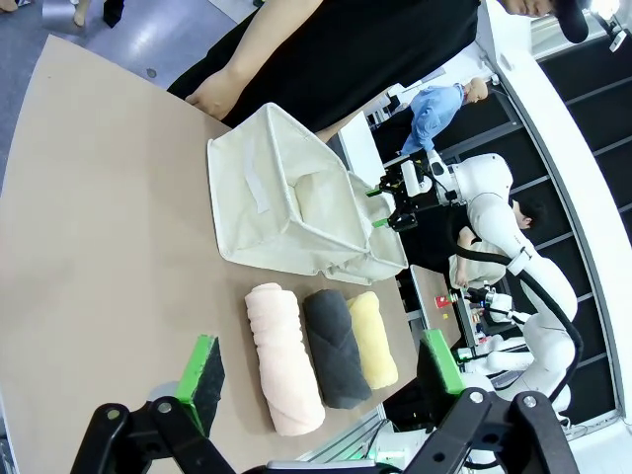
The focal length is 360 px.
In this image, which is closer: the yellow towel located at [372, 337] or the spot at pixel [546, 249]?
The yellow towel located at [372, 337]
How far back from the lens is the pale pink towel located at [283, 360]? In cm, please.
~46 cm
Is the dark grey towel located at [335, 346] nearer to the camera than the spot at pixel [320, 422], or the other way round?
The spot at pixel [320, 422]
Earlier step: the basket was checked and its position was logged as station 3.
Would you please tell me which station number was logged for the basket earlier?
The basket's position was logged as station 3.
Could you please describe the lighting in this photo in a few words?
Bright indoor lighting
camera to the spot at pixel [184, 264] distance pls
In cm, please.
~44 cm
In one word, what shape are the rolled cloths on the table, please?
Cylindrical
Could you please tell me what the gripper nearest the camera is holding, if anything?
The gripper nearest the camera is open and is not holding anything.
